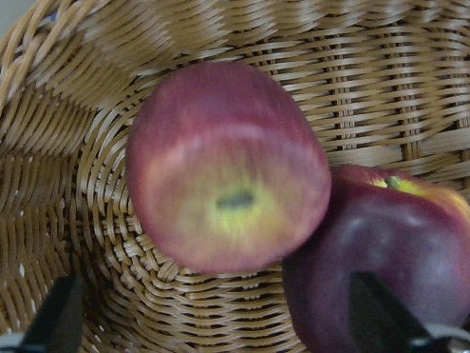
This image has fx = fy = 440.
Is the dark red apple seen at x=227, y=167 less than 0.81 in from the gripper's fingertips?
no
